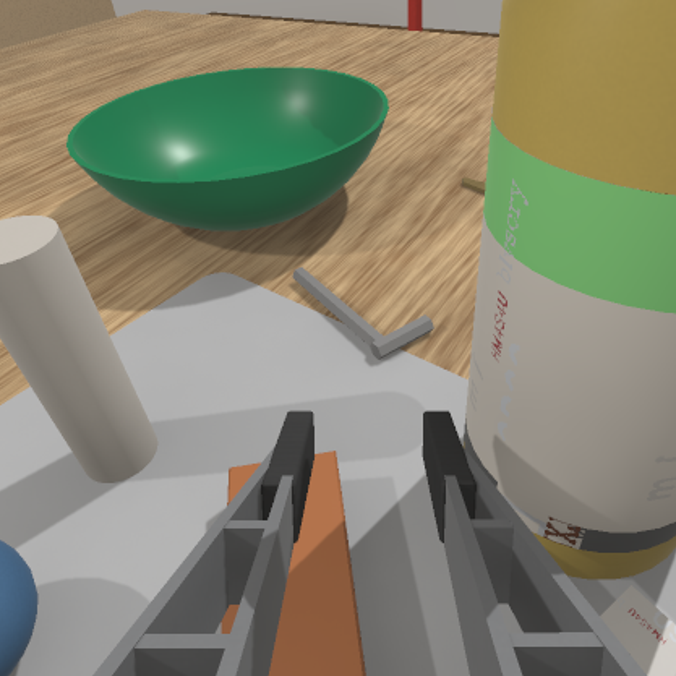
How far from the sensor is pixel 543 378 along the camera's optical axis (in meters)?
0.12

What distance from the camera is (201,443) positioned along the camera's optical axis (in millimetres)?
203

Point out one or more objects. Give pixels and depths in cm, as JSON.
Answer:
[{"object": "cylinder", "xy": [57, 341], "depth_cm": 15.5}, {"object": "bottle", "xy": [647, 200], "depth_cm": 8.2}, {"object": "hex key", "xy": [359, 325], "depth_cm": 23.4}, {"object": "bowl", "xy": [232, 141], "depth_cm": 38.1}, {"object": "block", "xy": [313, 624], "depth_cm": 13.6}]

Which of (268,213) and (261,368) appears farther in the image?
(268,213)

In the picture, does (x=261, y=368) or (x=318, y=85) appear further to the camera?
(x=318, y=85)

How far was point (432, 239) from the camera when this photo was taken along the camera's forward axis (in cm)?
29.3

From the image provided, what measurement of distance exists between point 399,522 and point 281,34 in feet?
2.17

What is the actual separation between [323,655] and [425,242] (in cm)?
20.9

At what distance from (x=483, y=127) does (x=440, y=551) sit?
0.34 m

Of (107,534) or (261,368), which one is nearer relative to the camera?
(107,534)

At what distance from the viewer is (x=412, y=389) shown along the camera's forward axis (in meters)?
0.21

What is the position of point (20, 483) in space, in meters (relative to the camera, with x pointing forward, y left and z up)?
(0.198, 0.108, -0.049)

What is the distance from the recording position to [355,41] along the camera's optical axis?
2.037 feet

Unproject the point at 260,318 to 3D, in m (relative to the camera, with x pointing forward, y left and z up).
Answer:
(0.254, 0.035, 0.009)

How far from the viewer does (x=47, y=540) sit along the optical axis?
18.0 centimetres

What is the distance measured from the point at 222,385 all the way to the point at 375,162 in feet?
0.70

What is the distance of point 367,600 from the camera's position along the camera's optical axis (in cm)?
15.6

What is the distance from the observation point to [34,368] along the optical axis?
0.16 m
